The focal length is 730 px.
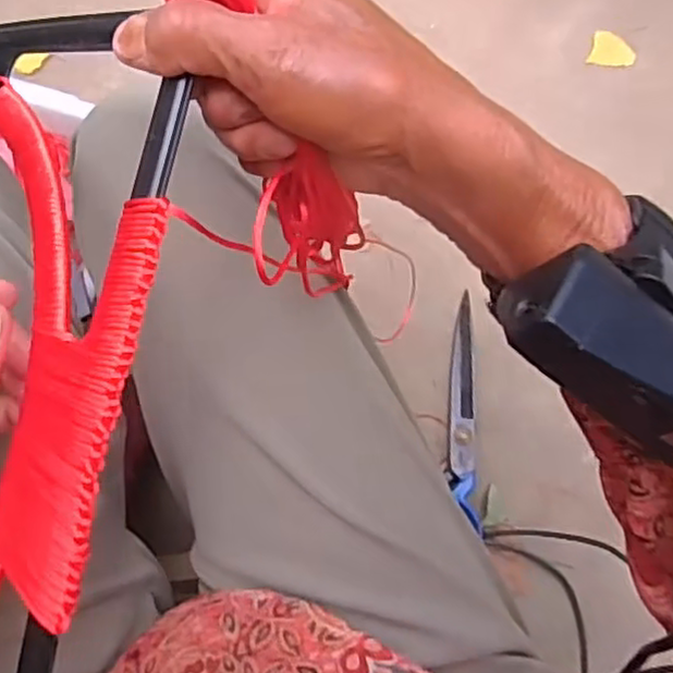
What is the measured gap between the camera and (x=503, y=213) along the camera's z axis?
0.810 feet

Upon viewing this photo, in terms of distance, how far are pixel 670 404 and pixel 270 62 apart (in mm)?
150

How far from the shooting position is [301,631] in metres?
0.360

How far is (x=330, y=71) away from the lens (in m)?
0.217

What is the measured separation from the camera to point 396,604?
1.319 ft

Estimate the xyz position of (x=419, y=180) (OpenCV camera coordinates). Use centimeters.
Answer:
(2.7, -5.4, 24.5)

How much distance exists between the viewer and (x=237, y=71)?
8.72 inches

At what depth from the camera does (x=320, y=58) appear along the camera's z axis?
0.712 feet

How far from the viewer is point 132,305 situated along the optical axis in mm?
233

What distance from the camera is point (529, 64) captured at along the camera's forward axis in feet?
2.992

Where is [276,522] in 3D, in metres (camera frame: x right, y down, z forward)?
(-0.035, 0.088, 0.396)

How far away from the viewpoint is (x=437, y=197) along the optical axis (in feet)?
0.824

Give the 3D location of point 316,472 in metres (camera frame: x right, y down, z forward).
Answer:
(-0.014, 0.061, 0.383)
